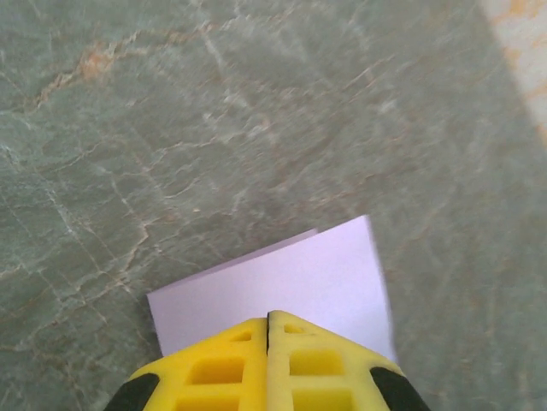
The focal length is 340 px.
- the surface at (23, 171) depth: 12 cm
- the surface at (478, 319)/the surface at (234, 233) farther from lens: The surface at (478, 319)
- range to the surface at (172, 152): 15 cm
